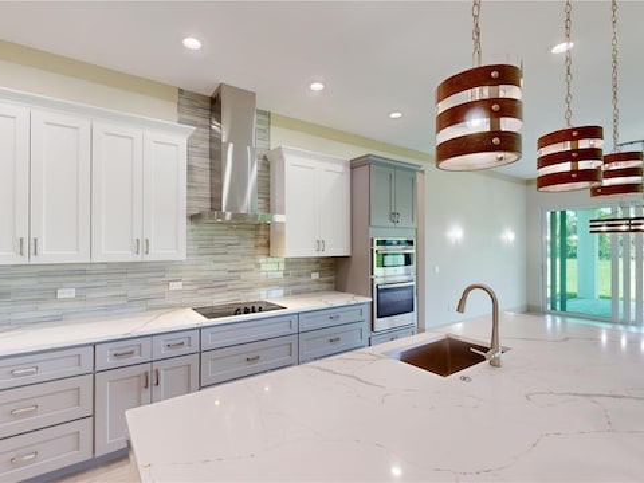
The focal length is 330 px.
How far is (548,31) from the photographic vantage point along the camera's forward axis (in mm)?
2215

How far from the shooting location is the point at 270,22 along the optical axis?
79.9 inches

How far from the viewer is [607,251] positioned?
6.17 meters

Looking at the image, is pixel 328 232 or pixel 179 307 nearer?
pixel 179 307

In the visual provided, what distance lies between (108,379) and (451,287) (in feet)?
15.6

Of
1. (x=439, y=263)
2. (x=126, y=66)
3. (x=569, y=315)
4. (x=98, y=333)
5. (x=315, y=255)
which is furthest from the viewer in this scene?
(x=569, y=315)

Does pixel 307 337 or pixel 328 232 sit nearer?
pixel 307 337

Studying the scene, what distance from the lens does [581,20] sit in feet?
7.01

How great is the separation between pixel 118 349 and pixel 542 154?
2.59 meters

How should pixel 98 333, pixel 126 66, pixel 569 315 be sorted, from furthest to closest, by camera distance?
pixel 569 315 > pixel 126 66 > pixel 98 333

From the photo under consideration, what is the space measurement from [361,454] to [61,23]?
9.14 ft

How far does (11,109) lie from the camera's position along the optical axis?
6.24 ft

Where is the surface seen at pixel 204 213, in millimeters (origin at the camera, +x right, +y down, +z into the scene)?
(-954, -222, 2606)

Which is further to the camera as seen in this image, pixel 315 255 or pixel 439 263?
pixel 439 263

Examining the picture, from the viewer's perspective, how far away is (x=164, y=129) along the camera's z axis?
2.49 meters

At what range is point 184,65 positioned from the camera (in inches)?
96.2

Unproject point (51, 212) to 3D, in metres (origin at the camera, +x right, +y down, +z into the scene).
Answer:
(-1.76, -0.19, 2.03)

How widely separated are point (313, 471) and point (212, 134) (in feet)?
9.02

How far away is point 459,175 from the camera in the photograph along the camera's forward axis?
5516 millimetres

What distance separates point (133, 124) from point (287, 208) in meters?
1.43

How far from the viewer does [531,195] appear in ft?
23.3

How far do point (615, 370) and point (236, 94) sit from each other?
9.94ft

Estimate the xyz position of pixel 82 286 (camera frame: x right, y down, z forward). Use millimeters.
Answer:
(-1786, 333, 2344)
